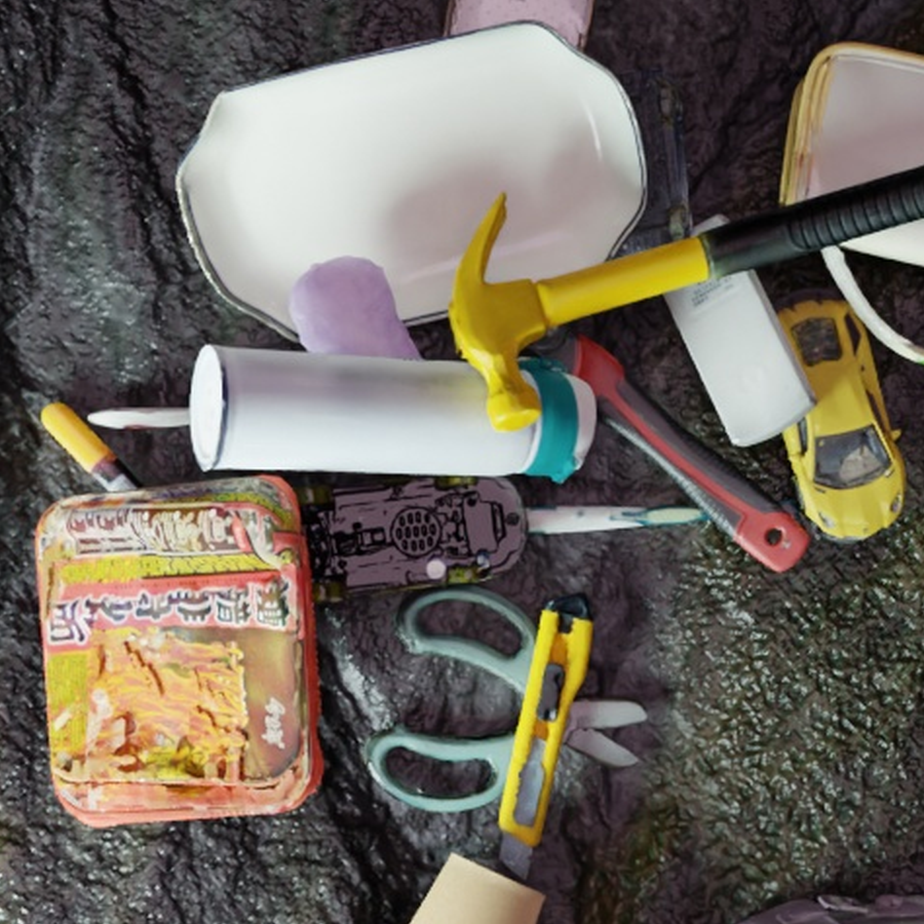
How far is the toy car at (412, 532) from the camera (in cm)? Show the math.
Edge pixels: (308, 541), (526, 511)
Actual span ≈ 13.0 cm
Span in pixels = √((526 − 308)² + (541 − 511)²) = 220 px
Focal length ≈ 1790 px
Distance = focal length × actual span ÷ span in pixels = 1790 × 13.0 ÷ 220 = 105.8 cm
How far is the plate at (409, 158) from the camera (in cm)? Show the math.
Edge pixels: (186, 235), (640, 135)
Actual span ≈ 26.9 cm
Span in pixels = √((640 − 186)² + (235 − 135)²) = 465 px
Distance = focal length × actual span ÷ span in pixels = 1790 × 26.9 ÷ 465 = 103.6 cm
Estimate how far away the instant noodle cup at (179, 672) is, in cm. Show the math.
Edge pixels: (176, 484), (176, 821)
Actual span ≈ 19.0 cm
Span in pixels = 821 − 484 = 337 px
Distance = focal length × actual span ÷ span in pixels = 1790 × 19.0 ÷ 337 = 100.9 cm
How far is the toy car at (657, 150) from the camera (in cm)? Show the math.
Edge pixels: (653, 70), (651, 247)
Actual span ≈ 10.7 cm
Span in pixels = √((653 − 651)² + (247 − 70)²) = 177 px
Distance = focal length × actual span ÷ span in pixels = 1790 × 10.7 ÷ 177 = 108.2 cm
